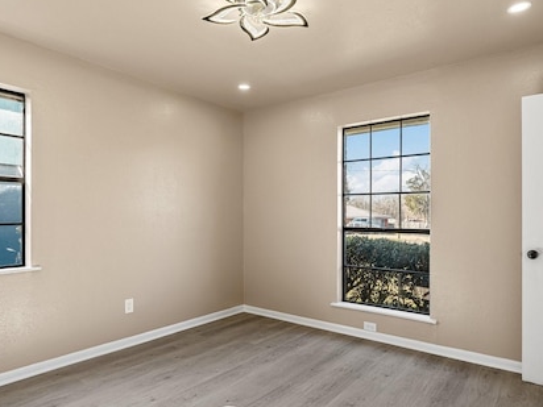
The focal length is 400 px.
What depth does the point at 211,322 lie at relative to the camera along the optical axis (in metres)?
4.62

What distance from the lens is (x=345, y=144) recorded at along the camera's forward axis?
4.42 meters

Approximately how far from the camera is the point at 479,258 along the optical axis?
11.4 ft

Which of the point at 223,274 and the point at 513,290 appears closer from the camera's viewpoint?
the point at 513,290

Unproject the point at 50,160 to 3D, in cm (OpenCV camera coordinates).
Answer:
(-182, -36, 322)

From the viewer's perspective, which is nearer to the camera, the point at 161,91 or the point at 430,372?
the point at 430,372

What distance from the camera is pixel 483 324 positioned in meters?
3.43

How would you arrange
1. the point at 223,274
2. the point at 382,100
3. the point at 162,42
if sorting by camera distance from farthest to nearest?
the point at 223,274 → the point at 382,100 → the point at 162,42

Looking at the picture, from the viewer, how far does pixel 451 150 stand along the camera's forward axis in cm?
363

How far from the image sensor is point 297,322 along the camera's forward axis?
182 inches

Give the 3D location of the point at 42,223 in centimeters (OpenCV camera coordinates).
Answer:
(-186, 16, 316)

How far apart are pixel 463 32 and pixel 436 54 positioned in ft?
1.33

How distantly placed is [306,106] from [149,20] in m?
2.21

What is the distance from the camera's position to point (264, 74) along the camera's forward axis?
12.7ft

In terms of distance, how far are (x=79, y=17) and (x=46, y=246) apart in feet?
5.82

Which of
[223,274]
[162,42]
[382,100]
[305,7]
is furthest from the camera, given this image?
[223,274]

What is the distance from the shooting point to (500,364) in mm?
3306

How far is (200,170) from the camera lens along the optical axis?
4596 mm

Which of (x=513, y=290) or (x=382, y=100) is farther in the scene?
(x=382, y=100)

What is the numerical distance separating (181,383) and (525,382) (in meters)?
2.59

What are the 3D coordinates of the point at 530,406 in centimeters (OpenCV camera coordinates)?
(171, 134, 265)

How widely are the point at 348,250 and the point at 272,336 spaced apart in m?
1.24

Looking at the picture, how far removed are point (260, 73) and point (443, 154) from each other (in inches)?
73.2
